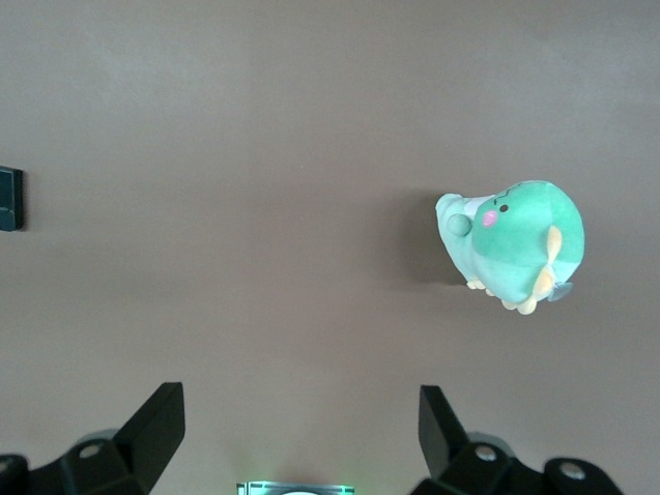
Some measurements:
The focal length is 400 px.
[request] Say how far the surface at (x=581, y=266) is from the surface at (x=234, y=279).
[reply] About 49.0 cm
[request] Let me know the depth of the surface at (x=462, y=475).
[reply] About 9.6 cm
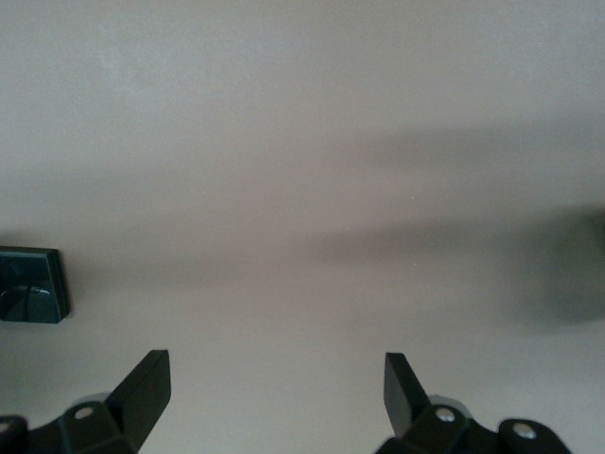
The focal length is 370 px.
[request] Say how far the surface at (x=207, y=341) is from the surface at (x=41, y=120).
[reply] About 27.7 cm
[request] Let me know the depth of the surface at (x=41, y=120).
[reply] About 33.8 cm
